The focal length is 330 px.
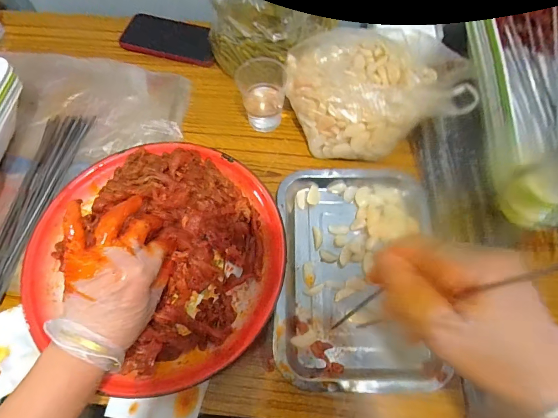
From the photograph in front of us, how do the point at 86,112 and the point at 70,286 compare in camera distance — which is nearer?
the point at 70,286

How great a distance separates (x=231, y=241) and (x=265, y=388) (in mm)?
165

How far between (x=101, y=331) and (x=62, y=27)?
576mm

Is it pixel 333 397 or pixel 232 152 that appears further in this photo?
pixel 232 152

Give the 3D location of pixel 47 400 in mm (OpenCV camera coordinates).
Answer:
(-179, 149, 259)

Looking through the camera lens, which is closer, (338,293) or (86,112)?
(338,293)

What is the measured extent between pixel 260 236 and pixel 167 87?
28.2 centimetres

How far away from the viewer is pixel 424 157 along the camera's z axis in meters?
0.471

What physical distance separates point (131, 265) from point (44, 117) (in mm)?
353

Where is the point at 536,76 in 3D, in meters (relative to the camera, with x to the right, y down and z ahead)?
(0.360, -0.185, 0.468)

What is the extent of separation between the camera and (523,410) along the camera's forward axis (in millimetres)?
176

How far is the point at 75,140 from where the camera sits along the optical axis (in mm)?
476

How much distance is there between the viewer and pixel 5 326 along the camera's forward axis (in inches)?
15.15

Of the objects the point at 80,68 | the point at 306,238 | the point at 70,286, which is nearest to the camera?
the point at 70,286

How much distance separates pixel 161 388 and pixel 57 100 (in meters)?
0.441

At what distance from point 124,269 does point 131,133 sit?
0.824ft

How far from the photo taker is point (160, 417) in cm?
34.0

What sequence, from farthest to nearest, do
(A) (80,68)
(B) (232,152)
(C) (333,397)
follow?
(A) (80,68) → (B) (232,152) → (C) (333,397)

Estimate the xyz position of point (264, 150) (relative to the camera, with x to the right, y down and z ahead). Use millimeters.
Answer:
(-21, -84, 478)

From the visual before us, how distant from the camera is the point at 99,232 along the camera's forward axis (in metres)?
0.295

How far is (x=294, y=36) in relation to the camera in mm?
481

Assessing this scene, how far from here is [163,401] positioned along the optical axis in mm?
346

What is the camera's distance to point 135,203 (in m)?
0.331
